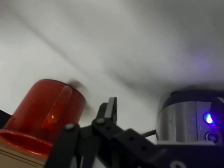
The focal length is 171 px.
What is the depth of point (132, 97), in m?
0.234
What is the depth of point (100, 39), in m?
0.164
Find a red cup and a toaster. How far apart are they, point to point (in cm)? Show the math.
Red cup: pixel (46, 109), depth ≈ 20.6 cm
Toaster: pixel (177, 121), depth ≈ 17.2 cm
Gap in the image plane ≈ 14.8 cm
Depth gap = 20.6 − 17.2 = 3.4 cm
Total distance = √(gap in the image plane² + depth gap²) = √(14.8² + 3.4²) = 15.2 cm
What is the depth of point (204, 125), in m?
0.160
